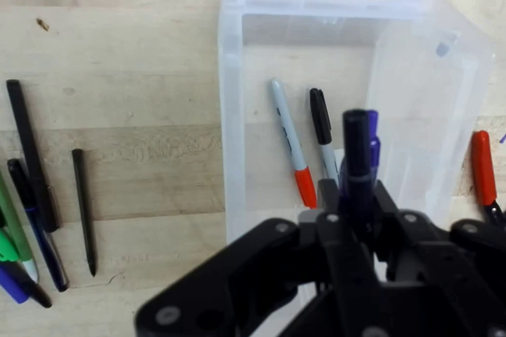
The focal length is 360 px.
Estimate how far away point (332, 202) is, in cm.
14.6
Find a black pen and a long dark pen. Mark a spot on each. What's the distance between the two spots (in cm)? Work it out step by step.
Black pen: at (14, 90), depth ≈ 27.1 cm
Long dark pen: at (17, 173), depth ≈ 29.5 cm
Offset across the image ≈ 6.5 cm
Depth offset = 29.5 - 27.1 = 2.4 cm
Total distance = √(offset across the image² + depth offset²) = √(6.5² + 2.4²) = 6.9 cm
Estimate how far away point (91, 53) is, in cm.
27.0
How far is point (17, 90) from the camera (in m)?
0.271
